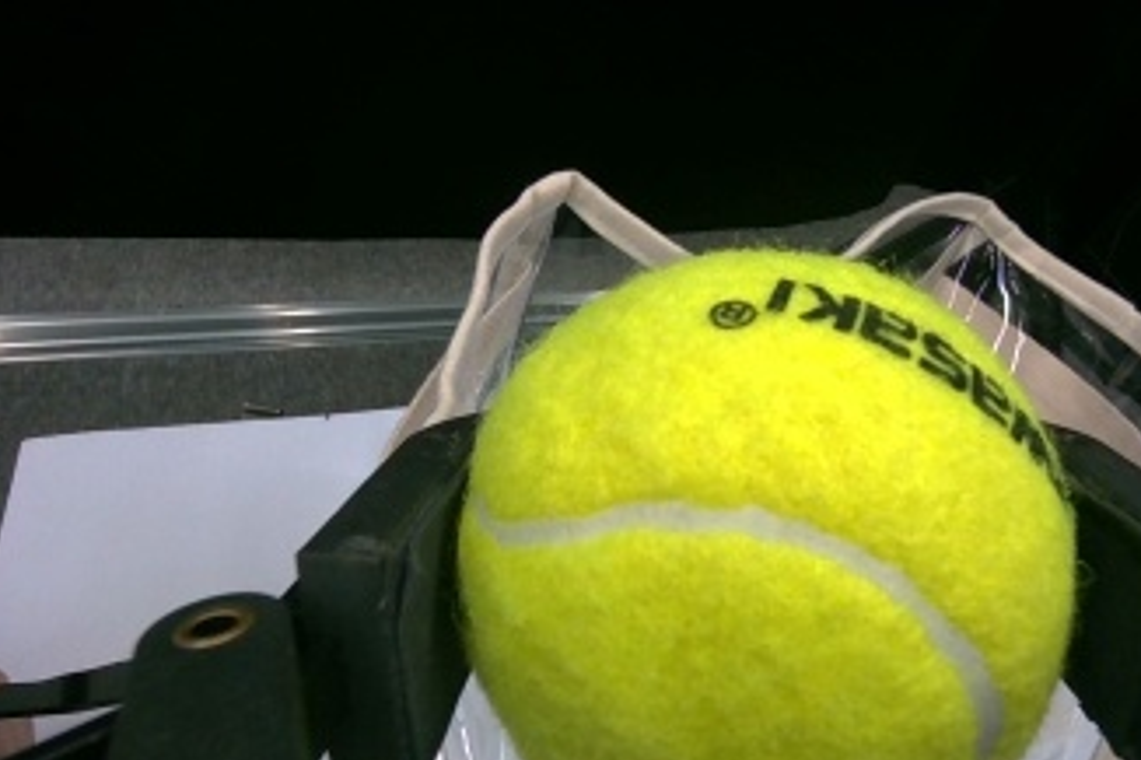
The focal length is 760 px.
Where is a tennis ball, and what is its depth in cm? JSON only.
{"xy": [768, 562], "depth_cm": 6.0}
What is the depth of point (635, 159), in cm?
125.8
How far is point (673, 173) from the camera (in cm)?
129.3
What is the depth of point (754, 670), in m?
0.062
